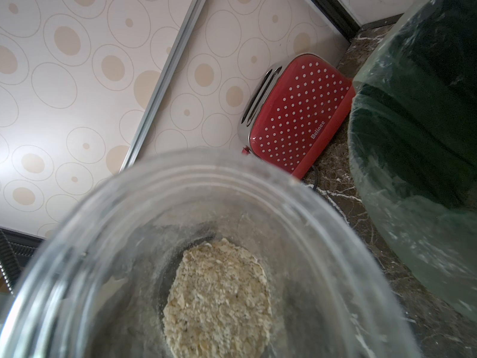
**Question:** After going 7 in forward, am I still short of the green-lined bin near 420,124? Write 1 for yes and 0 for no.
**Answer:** 0

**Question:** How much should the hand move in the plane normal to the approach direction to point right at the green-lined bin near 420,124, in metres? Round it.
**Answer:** right by 0.21, then up by 0.04

